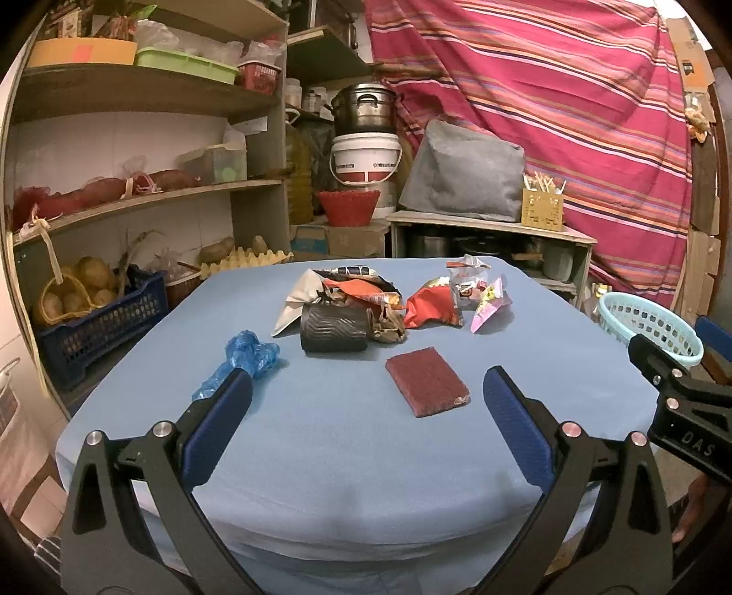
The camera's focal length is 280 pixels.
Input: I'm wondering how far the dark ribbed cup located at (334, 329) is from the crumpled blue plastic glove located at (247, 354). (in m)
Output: 0.097
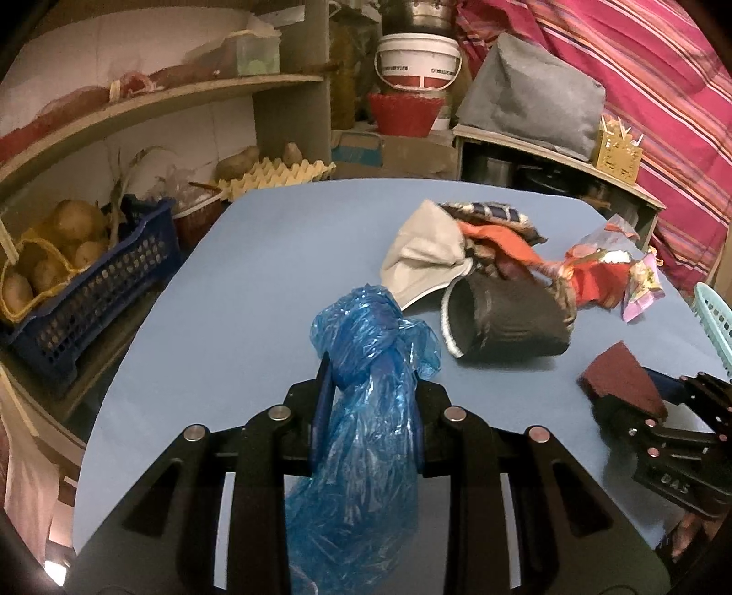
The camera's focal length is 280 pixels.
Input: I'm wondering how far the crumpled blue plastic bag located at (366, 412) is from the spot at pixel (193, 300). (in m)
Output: 0.238
